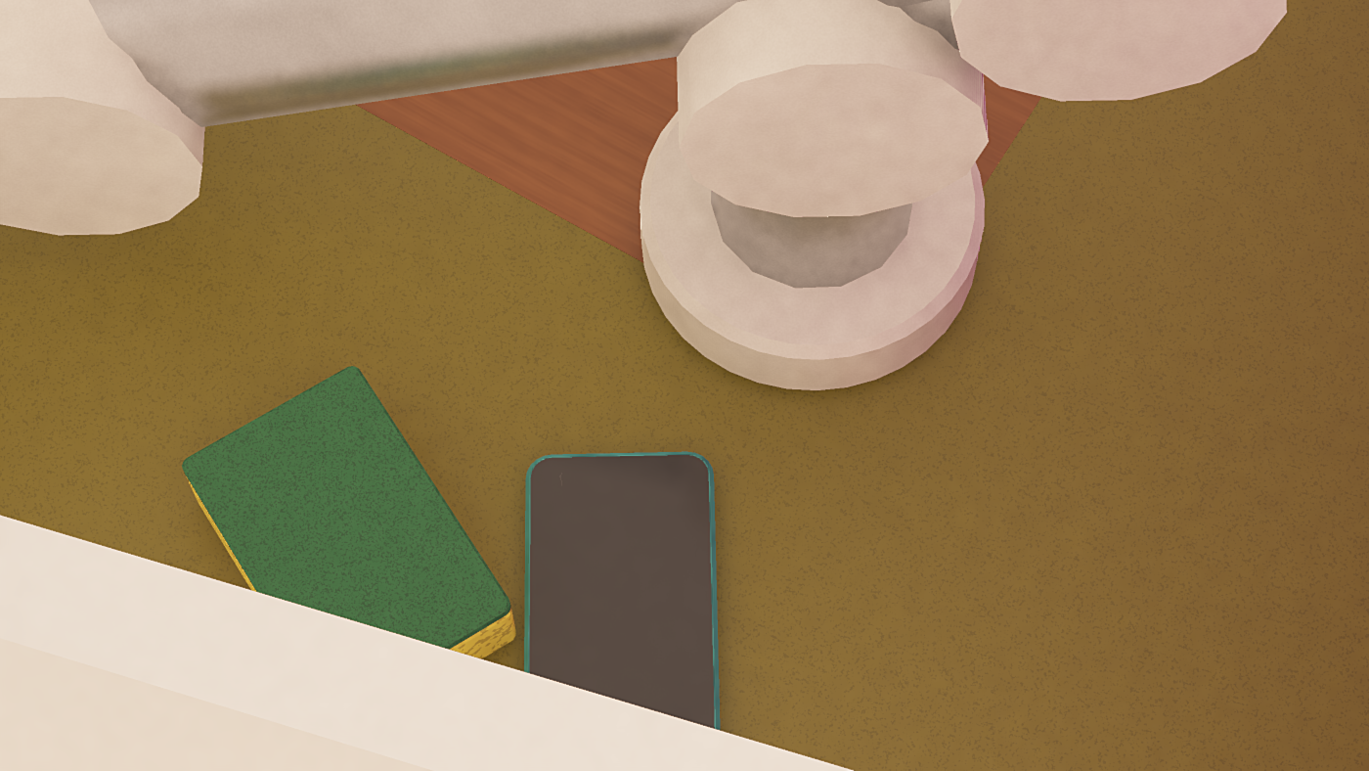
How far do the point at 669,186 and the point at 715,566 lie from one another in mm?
146

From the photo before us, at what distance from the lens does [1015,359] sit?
100.0cm

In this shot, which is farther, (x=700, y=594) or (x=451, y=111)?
(x=451, y=111)

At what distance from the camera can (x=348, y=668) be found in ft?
1.407

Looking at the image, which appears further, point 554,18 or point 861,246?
point 861,246

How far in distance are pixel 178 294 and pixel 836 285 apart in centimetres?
25.5

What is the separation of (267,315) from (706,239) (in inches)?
6.82

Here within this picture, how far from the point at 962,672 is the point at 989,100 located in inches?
9.44

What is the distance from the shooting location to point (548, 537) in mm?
963

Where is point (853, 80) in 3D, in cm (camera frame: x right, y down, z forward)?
(5.2, -9.4, 81.1)

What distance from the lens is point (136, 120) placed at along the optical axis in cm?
89.4

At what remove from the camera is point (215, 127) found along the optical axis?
1.046 meters

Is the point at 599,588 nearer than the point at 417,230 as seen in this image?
Yes

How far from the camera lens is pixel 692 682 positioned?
36.96 inches

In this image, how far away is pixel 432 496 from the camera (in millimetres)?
942

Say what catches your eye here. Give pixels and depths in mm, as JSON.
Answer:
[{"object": "sponge", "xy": [348, 521], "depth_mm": 938}]

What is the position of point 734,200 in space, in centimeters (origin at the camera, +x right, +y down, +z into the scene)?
(1.7, -6.2, 87.8)

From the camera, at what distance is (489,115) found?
1.047 metres
